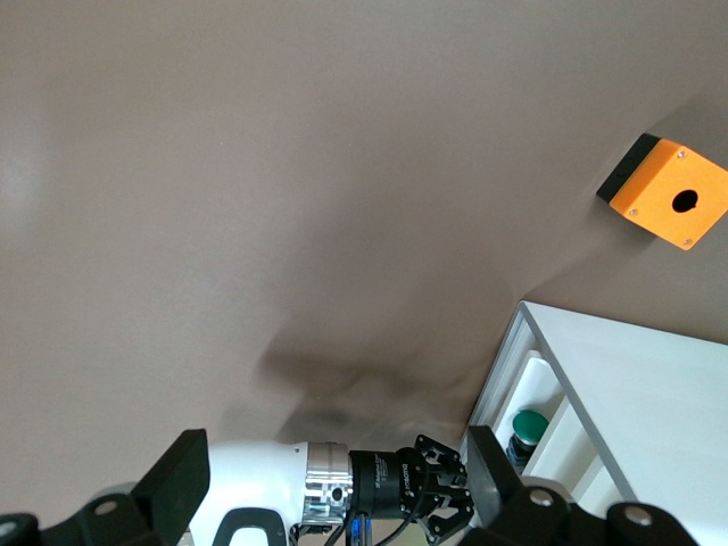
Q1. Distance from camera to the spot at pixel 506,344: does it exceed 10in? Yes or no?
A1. Yes

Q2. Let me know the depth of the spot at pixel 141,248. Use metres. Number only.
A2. 0.504

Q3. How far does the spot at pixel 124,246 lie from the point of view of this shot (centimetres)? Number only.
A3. 50.4

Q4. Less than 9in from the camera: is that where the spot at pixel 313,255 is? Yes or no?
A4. No

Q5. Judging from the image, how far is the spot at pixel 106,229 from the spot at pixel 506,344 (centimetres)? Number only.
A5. 48.6

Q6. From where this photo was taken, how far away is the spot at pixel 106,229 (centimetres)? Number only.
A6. 49.5

